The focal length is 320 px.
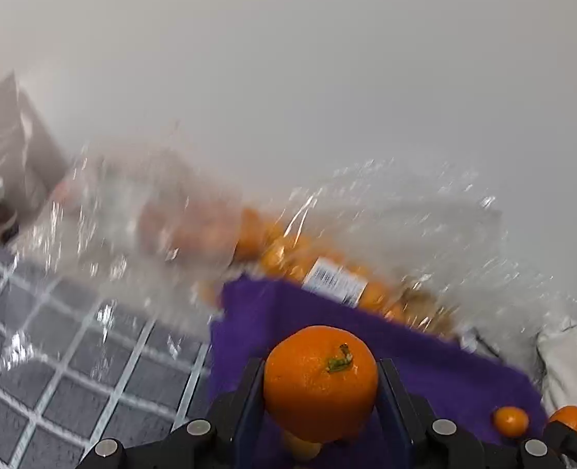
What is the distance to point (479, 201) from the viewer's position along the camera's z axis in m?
0.38

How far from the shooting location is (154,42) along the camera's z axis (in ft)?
1.06

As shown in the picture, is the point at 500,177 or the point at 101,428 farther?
the point at 500,177

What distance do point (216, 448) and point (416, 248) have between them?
1.134 feet

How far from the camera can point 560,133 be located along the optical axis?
0.32 meters

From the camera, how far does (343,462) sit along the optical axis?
0.16 m

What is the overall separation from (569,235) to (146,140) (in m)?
0.66

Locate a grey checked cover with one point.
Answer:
(16, 341)

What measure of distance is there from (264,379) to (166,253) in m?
0.16

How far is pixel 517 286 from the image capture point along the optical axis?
355 mm

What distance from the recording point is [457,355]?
27.1 centimetres

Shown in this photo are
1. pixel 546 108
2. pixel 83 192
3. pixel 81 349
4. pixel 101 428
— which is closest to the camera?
pixel 101 428

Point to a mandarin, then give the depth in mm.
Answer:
(321,382), 87 mm

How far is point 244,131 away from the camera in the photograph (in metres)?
0.37

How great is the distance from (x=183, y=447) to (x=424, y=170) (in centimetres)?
37.4

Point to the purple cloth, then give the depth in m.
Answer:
(429, 357), 0.268 m

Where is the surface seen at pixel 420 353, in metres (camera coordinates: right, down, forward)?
(0.126, 0.111, 0.268)

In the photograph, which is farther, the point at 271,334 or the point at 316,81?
the point at 316,81

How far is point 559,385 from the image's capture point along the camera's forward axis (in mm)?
278

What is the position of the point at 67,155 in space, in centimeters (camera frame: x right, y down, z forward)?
(-33.4, -13.4, 38.5)
